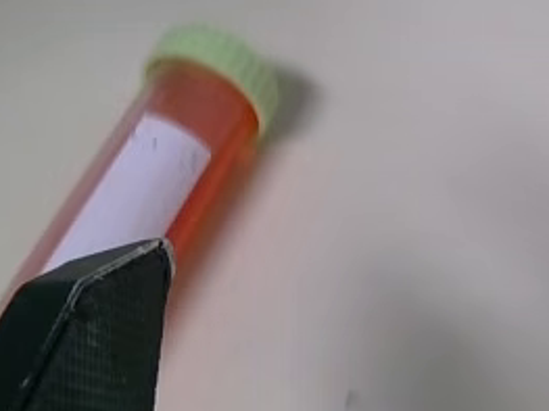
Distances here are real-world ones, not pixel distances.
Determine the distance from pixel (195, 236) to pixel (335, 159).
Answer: ~4.1 cm
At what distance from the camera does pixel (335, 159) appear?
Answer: ~21.3 cm
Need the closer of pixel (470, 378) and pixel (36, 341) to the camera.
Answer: pixel (36, 341)
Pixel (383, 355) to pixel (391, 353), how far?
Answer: ~0.2 cm
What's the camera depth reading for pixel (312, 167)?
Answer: ~21.2 cm
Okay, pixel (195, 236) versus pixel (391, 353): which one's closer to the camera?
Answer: pixel (391, 353)
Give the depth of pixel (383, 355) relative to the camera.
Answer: ~17.4 cm
